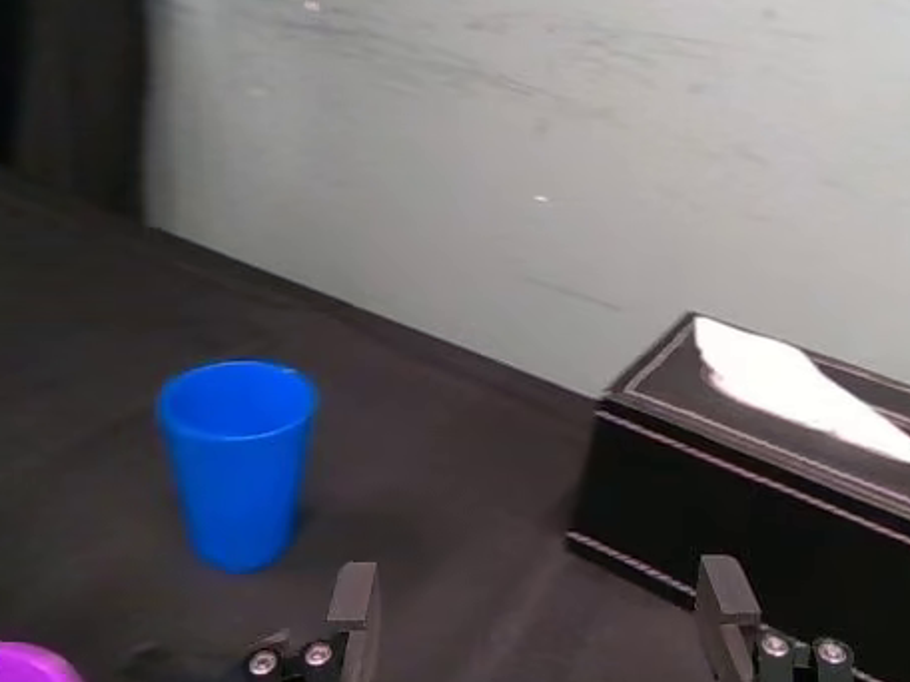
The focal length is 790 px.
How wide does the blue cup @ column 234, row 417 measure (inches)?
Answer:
Roughly 2.1 inches
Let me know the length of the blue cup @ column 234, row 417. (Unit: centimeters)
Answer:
Roughly 9.6 centimeters
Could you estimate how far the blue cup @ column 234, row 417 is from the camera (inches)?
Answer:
Roughly 14.7 inches
